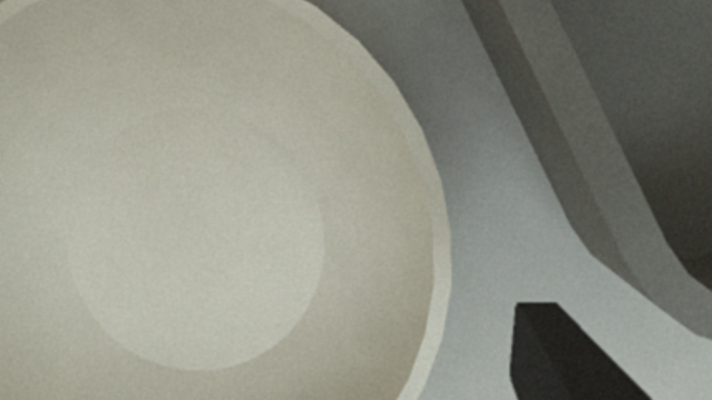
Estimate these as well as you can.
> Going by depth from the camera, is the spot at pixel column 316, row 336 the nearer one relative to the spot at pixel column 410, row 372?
No
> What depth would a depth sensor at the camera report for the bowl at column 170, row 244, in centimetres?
19.1 centimeters
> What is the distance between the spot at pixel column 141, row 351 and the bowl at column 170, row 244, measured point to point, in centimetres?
2.4 centimeters
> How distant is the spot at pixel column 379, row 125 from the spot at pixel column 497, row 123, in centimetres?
3.3 centimeters
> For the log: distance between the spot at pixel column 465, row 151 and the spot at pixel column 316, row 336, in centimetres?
4.9 centimeters
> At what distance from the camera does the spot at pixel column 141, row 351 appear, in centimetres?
19.3 centimeters
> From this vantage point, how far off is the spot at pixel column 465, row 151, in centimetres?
18.8 centimeters
